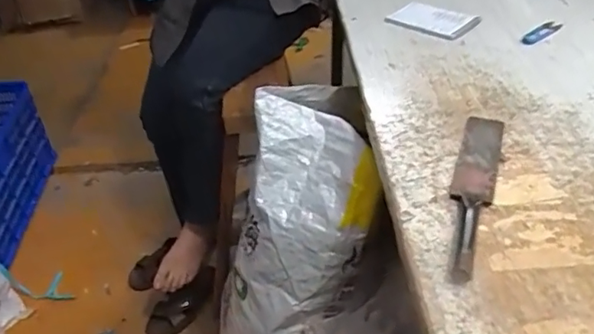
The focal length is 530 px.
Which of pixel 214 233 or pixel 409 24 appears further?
pixel 214 233

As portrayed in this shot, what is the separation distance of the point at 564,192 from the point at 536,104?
211 millimetres

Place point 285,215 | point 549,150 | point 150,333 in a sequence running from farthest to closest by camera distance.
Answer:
point 150,333 → point 285,215 → point 549,150

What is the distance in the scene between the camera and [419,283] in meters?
0.54

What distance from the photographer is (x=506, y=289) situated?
526 millimetres

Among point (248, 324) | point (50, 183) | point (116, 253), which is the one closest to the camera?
point (248, 324)

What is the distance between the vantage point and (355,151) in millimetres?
849

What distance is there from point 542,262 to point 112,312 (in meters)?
1.29

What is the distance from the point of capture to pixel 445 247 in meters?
0.57

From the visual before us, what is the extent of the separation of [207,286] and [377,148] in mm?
975

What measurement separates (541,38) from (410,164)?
19.08 inches

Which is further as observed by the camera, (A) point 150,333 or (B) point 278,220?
(A) point 150,333

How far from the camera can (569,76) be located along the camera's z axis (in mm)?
868

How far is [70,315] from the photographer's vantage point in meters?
1.53

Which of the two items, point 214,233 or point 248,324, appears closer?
point 248,324

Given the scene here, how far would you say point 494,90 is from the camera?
2.740ft

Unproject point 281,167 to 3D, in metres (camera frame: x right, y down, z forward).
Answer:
(-0.026, 0.001, 0.894)

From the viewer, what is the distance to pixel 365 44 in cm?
100.9

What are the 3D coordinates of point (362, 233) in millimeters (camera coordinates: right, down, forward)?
(103, 105, 845)

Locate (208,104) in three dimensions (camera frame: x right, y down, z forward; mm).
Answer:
(-189, -133, 1141)

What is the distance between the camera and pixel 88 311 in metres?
1.55

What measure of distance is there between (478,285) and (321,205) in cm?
35.9

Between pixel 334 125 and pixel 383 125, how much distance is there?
155 millimetres
